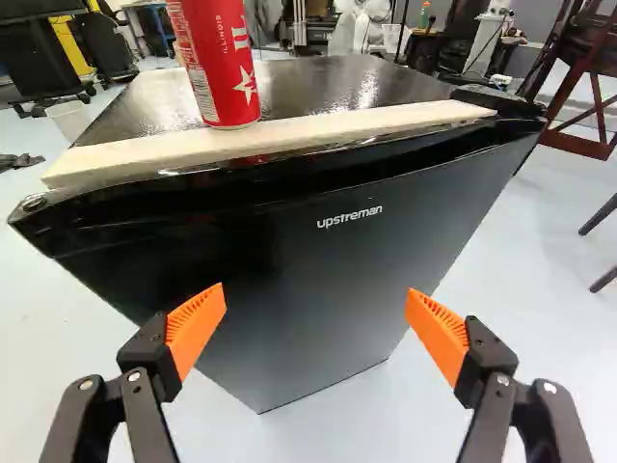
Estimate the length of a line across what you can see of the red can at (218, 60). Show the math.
True span ≈ 5.7 cm
Opposite edges: (184, 66), (252, 55)
Apparent span = √((252 − 184)² + (66 − 55)²) = 69 px
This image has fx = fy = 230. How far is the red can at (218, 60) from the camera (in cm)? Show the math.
Depth = focal length × true span ÷ apparent span = 230 × 5.7 ÷ 69 = 19.0 cm
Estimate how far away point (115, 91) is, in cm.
327.8
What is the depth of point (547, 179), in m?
1.62
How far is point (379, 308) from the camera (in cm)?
43.1
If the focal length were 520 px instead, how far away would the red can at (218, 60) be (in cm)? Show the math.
Depth = focal length × true span ÷ apparent span = 520 × 5.7 ÷ 69 = 43.0 cm
